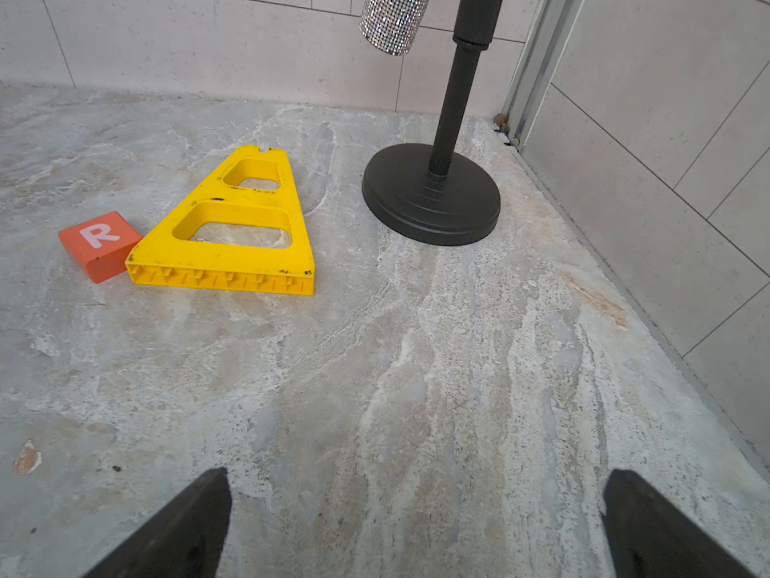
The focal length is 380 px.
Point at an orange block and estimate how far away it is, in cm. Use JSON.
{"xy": [100, 242], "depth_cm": 21.4}
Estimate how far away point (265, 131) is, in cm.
36.2
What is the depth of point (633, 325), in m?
0.290
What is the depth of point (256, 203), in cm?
26.3
